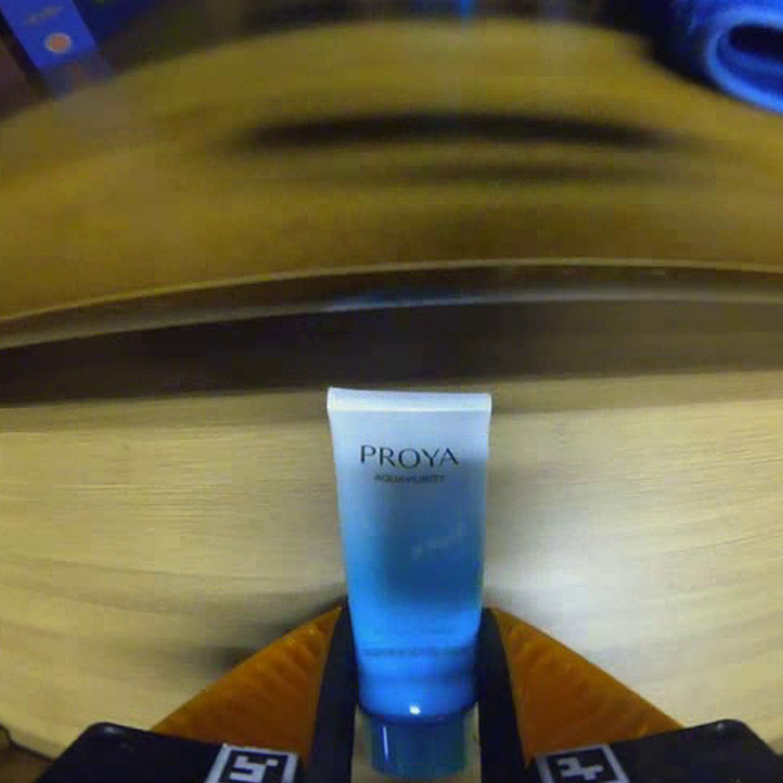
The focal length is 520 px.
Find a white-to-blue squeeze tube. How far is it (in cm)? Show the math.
Location: (410, 539)
Opposite edges: (346, 583), (483, 588)
Span in the image = sqrt((483 - 346)^2 + (588 - 583)^2) = 137 px
Real span ≈ 3.3 cm
Distance from the camera = focal length * real span / span in the image = 520 * 3.3 / 137 = 12.5 cm
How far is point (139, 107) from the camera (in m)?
0.104
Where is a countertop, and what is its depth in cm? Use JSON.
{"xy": [346, 206], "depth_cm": 8.2}
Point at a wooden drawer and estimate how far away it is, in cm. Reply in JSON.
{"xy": [107, 555], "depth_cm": 17.9}
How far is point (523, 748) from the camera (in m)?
0.071
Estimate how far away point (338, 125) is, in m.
0.091
